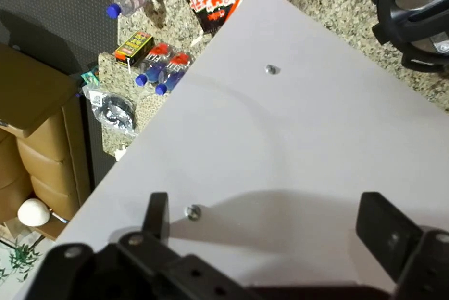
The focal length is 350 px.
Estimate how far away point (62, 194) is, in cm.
332.7
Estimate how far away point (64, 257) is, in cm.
10.3
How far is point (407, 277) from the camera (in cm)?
9.1
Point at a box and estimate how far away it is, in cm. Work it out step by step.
Location: (135, 46)
Endpoints: (119, 62), (150, 35)
Size in the image = √((150 − 119)² + (62 − 35)²) = 41 px
True size ≈ 13.1 cm
Depth = focal length × true size ÷ size in the image = 350 × 13.1 ÷ 41 = 111.8 cm
